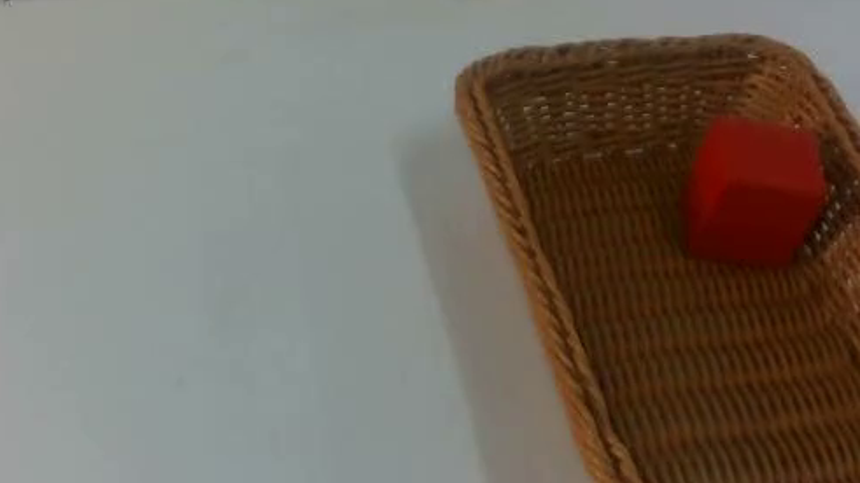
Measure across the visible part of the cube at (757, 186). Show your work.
Physical size ≈ 7.2 cm
Edges: (746, 264), (768, 120)
Size in pixels = √((768 − 746)² + (264 − 120)²) = 146 px
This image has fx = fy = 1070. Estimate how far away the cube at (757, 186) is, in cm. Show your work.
Depth = focal length × physical size ÷ size in pixels = 1070 × 7.2 ÷ 146 = 52.8 cm
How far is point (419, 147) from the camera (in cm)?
64.5
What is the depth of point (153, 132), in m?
0.66
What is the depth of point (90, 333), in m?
0.55
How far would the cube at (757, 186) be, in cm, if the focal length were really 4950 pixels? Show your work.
Depth = focal length × physical size ÷ size in pixels = 4950 × 7.2 ÷ 146 = 244.1 cm
